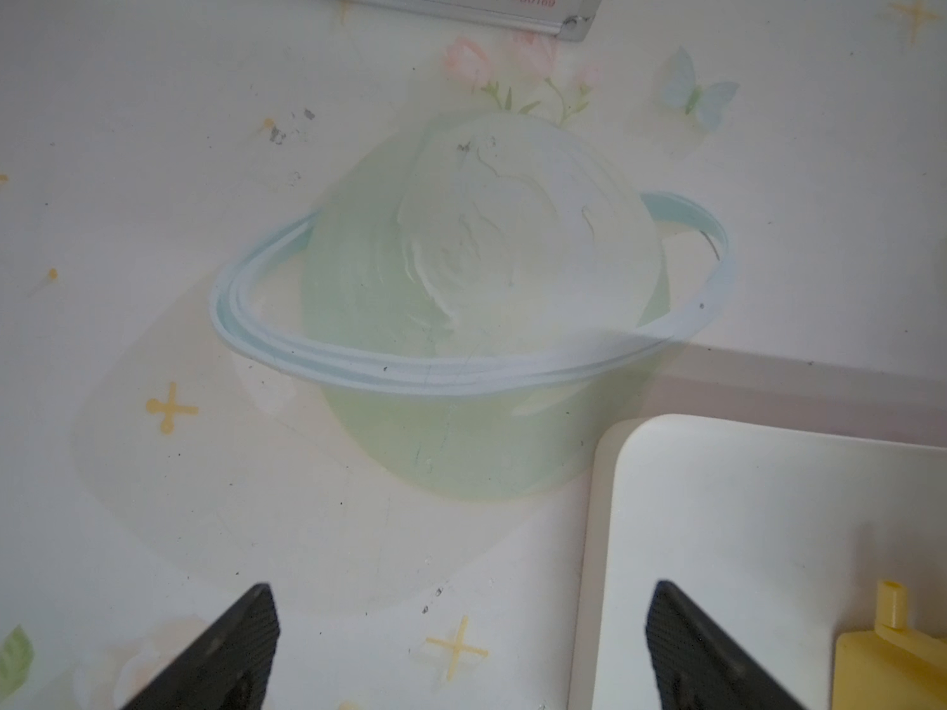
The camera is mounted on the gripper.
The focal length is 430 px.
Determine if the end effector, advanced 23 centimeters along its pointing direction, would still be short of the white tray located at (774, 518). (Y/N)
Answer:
N
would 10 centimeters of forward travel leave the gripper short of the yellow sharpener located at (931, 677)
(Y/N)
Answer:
N
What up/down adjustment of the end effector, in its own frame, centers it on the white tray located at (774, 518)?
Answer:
down by 8.9 centimeters
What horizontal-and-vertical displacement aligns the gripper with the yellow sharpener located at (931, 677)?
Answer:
right by 22.1 centimeters; down by 12.8 centimeters
